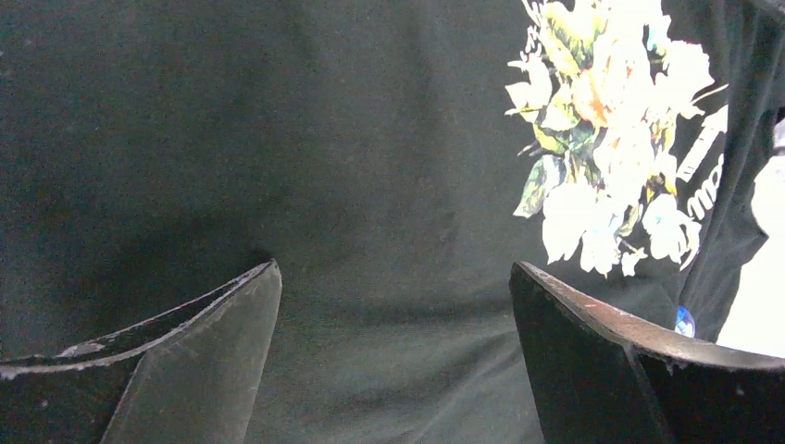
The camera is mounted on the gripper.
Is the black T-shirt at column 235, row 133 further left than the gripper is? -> yep
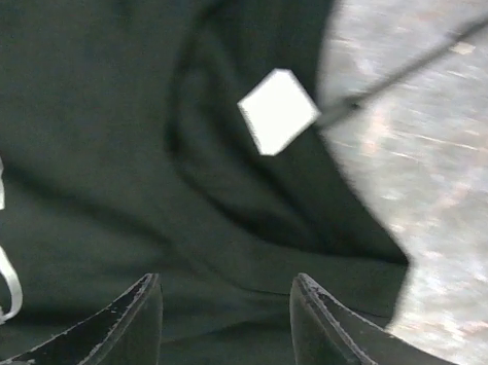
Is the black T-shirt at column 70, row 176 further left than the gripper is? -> yep
